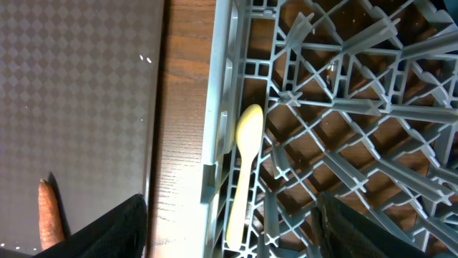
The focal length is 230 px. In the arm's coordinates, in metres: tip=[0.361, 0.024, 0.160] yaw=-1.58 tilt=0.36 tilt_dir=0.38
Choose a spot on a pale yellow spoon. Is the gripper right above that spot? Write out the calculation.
Pale yellow spoon: pixel (248, 136)
Where the gripper would land: (246, 151)
Gap right in the image ~ 0.002 m
Gap up in the image ~ 0.015 m
Image right, in the arm's axes = (cos(yaw), sin(yaw)) = (cos(-1.58), sin(-1.58)) = (-0.009, -1.000)
Image up, in the arm's axes = (-sin(yaw), cos(yaw)) = (1.000, -0.009)
Move = gap right * image right + gap up * image up = 0.002 * (-0.009, -1.000) + 0.015 * (1.000, -0.009) = (0.015, -0.002) m
Goal = tip + move = (0.361, 0.024) + (0.015, -0.002) = (0.376, 0.022) m
Length of the move = sqrt(0.015**2 + (-0.002)**2) = 0.015 m
Lined up (within 0.02 m)? 0.015 < 0.02, so yes
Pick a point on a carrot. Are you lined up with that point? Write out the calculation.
Carrot: pixel (51, 232)
Where the gripper would land: (246, 151)
Gap right in the image ~ -0.250 m
Gap up in the image ~ -0.120 m
Image right, in the arm's axes = (cos(yaw), sin(yaw)) = (cos(-1.58), sin(-1.58)) = (-0.009, -1.000)
Image up, in the arm's axes = (-sin(yaw), cos(yaw)) = (1.000, -0.009)
Move = gap right * image right + gap up * image up = -0.250 * (-0.009, -1.000) + (-0.120) * (1.000, -0.009) = (-0.118, 0.251) m
Goal = tip + move = (0.361, 0.024) + (-0.118, 0.251) = (0.243, 0.275) m
Length of the move = sqrt((-0.118)**2 + 0.251**2) = 0.277 m
Lined up (within 0.02 m)? 0.277 >= 0.02, so no
